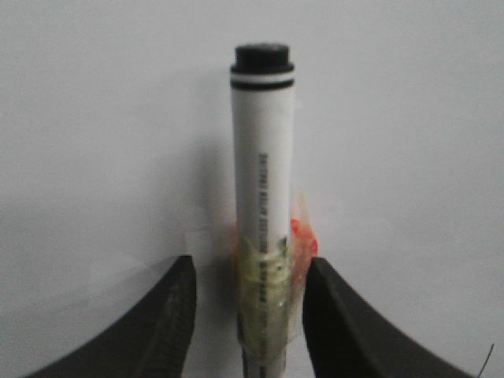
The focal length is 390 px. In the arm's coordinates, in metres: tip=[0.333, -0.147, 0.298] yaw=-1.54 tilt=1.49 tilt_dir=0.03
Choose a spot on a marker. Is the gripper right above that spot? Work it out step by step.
Marker: at (263, 70)
Going straight down, the gripper lands at: (251, 283)
Offset right in the image ~ 0.002 m
Offset up in the image ~ 0.001 m
Image right, in the arm's axes = (cos(yaw), sin(yaw)) = (cos(-1.54), sin(-1.54)) = (0.031, -1.000)
Image up, in the arm's axes = (-sin(yaw), cos(yaw)) = (1.000, 0.031)
Move = offset right * image right + offset up * image up = 0.002 * (0.031, -1.000) + 0.001 * (1.000, 0.031) = (0.001, -0.002) m
Target = tip + move = (0.333, -0.147) + (0.001, -0.002) = (0.334, -0.149) m
Length of the move = sqrt(0.001**2 + (-0.002)**2) = 0.002 m
Lined up (within 0.02 m)? 0.002 < 0.02, so yes
